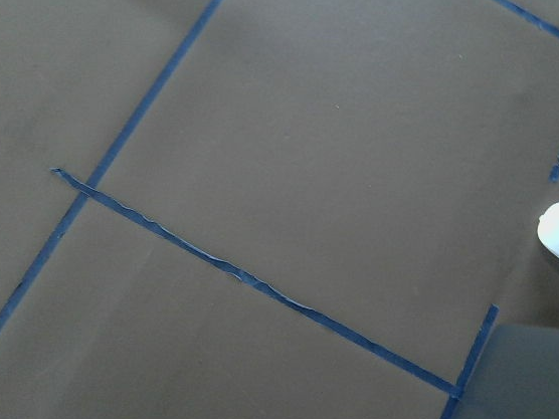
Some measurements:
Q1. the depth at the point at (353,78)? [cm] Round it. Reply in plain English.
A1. In camera coordinates, the point at (353,78) has a depth of 48 cm.

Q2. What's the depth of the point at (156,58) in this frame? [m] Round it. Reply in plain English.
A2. The point at (156,58) sits 0.47 m from the camera.

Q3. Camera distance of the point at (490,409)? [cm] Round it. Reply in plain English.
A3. The distance between the lens and the point at (490,409) is 38 cm.

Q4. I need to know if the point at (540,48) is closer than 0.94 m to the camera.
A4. Yes

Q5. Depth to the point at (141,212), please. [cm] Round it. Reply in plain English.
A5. Looking through the camera, the point at (141,212) is about 44 cm away.

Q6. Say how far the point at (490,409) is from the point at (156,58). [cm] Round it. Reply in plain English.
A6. The point at (490,409) and the point at (156,58) sit about 44 cm from each other.

